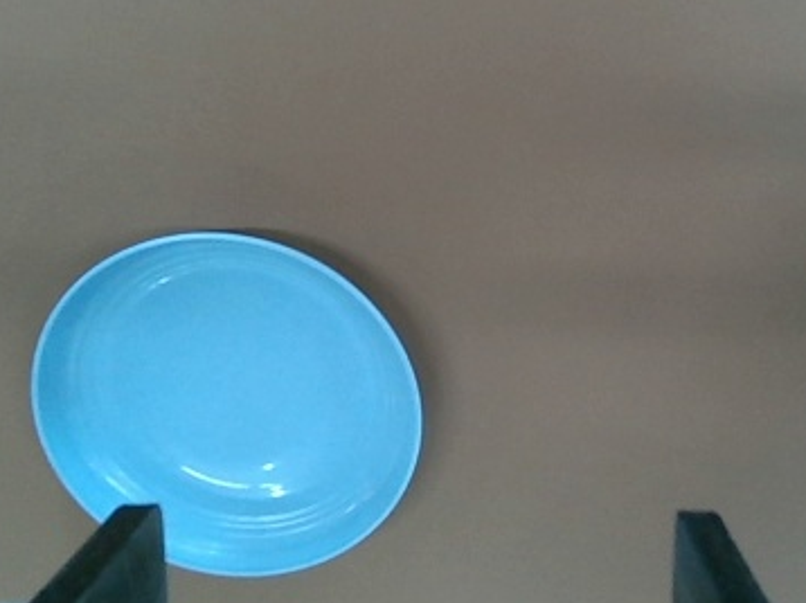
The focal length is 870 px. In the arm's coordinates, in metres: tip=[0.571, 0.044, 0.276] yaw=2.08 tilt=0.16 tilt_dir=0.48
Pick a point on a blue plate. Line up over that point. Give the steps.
Blue plate: at (221, 381)
Where the gripper would land: (460, 181)
Offset right in the picture ≈ -0.128 m
Offset up in the picture ≈ -0.107 m
Picture right, in the arm's axes = (cos(yaw), sin(yaw)) = (cos(2.08), sin(2.08)) = (-0.487, 0.873)
Picture up, in the arm's axes = (-sin(yaw), cos(yaw)) = (-0.873, -0.487)
Move = offset right · picture right + offset up · picture up = -0.128 · (-0.487, 0.873) + (-0.107) · (-0.873, -0.487) = (0.156, -0.060) m
New position = tip + move = (0.571, 0.044) + (0.156, -0.060) = (0.727, -0.016) m
Distance to move = √(0.156² + (-0.060)²) = 0.167 m
Lined up to begin with (within 0.02 m)? 0.167 ≥ 0.02, so no
